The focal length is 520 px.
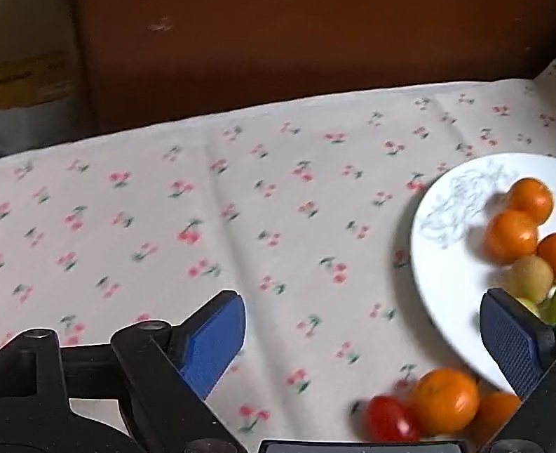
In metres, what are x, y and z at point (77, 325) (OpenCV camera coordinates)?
(-0.112, 0.056, 0.272)

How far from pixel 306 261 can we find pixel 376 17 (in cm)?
20.2

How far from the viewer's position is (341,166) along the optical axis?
35.5 cm

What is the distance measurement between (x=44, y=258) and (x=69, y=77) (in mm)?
279

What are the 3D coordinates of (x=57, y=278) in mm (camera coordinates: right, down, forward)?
(-132, 33, 291)

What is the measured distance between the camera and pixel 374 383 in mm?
256

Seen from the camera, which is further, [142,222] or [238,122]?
[238,122]

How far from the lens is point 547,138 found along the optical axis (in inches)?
15.30

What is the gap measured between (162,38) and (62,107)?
22.3cm

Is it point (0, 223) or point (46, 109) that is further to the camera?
point (46, 109)

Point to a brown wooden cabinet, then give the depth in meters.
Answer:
(336,26), 0.375 meters

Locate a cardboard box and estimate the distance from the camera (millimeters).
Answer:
(14, 47), 459 millimeters

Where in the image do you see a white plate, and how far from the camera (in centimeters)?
(438, 251), 29.7 centimeters

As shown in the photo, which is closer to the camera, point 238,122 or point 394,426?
point 394,426

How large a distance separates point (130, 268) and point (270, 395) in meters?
0.110

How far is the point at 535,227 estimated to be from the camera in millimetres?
290

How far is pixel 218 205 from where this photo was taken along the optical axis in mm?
330

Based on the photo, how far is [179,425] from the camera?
0.074 m

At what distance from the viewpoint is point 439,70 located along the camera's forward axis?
42.4cm

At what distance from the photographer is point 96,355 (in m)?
0.102
